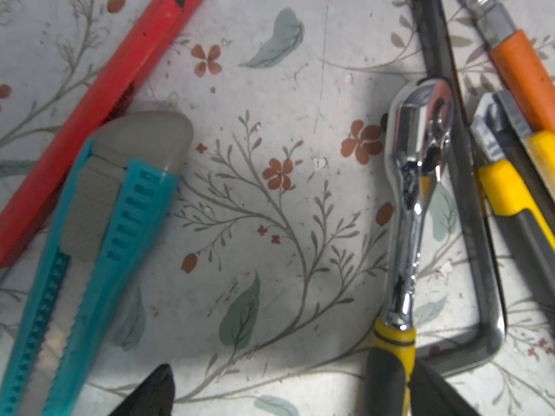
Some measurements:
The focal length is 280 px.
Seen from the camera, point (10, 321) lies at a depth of 0.122 m.
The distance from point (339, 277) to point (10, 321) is 0.138 m.
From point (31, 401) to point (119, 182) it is 0.090 m.
